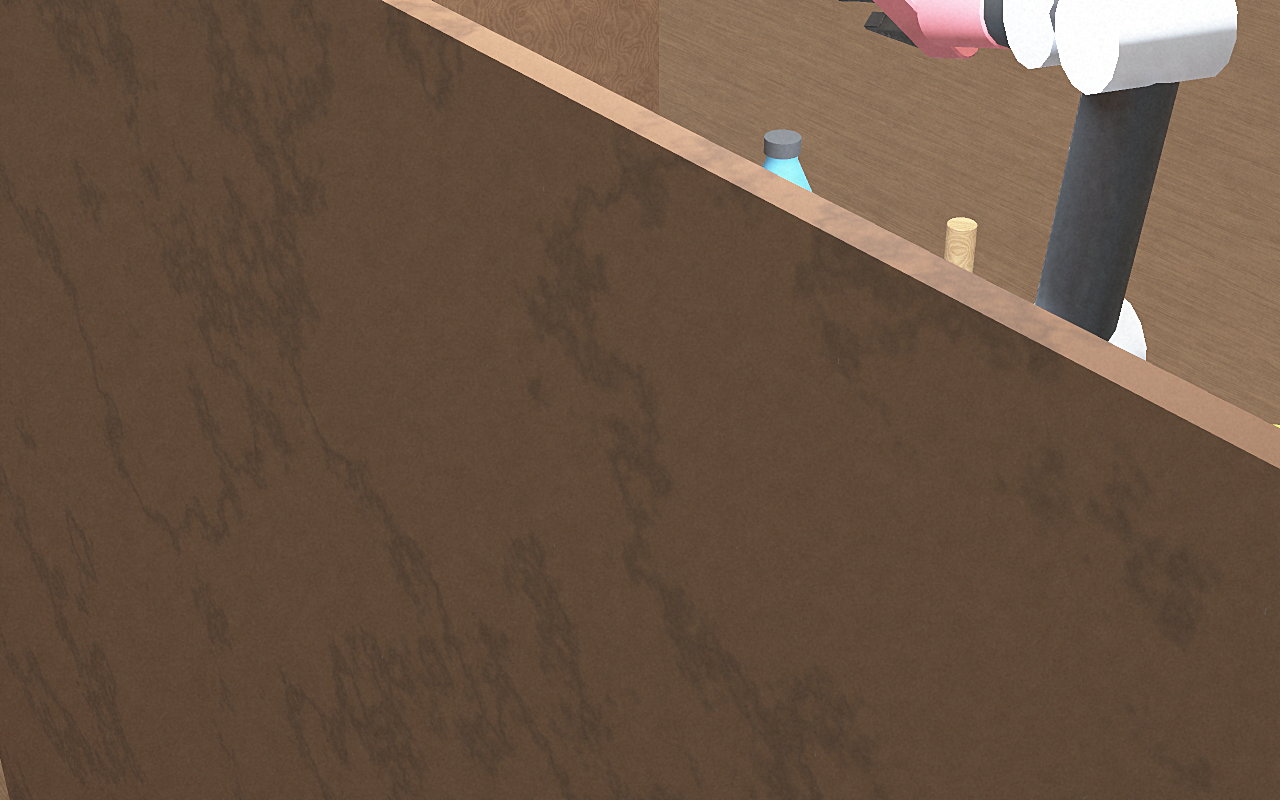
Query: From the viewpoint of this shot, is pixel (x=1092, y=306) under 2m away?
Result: yes
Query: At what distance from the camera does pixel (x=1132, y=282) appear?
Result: roughly 3.68m
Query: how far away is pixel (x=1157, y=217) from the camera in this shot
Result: roughly 3.93m
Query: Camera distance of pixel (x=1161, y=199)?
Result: roughly 4.00m
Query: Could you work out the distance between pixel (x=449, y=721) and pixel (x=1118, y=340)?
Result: roughly 0.54m
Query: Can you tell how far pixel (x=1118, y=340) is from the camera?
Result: roughly 1.35m
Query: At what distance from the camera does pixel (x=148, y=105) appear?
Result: roughly 1.29m
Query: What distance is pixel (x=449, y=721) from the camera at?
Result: roughly 1.21m
